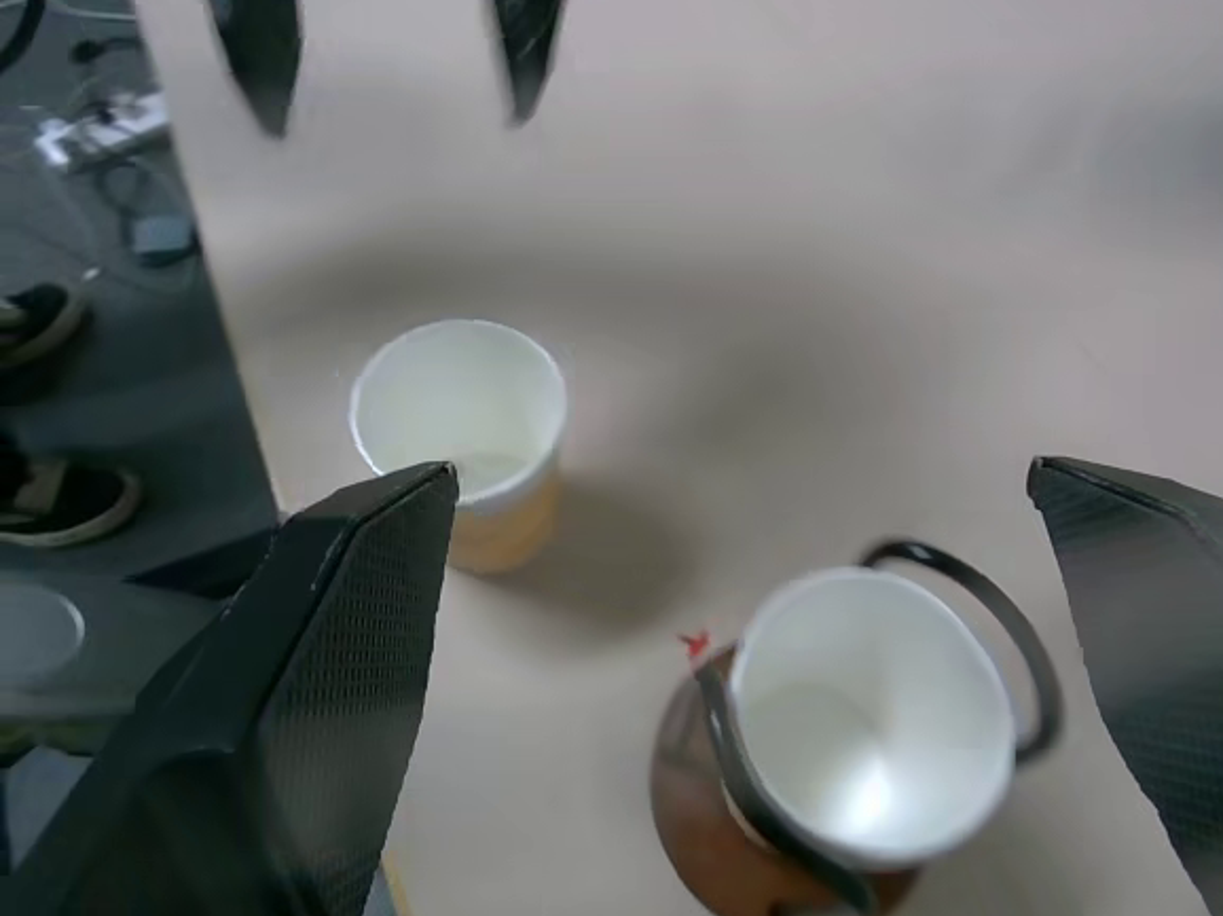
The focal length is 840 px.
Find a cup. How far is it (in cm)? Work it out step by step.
Position in the image: (462, 390)
Endpoints: (398, 337), (553, 522)
Size in the image = sqrt((553 - 398)^2 + (522 - 337)^2) = 241 px
Real size: about 9.4 cm
Depth = focal length * real size / size in the image = 840 * 9.4 / 241 = 32.8 cm
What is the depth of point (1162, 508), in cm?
7.8
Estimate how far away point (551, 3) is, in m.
0.203
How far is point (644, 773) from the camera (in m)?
0.304
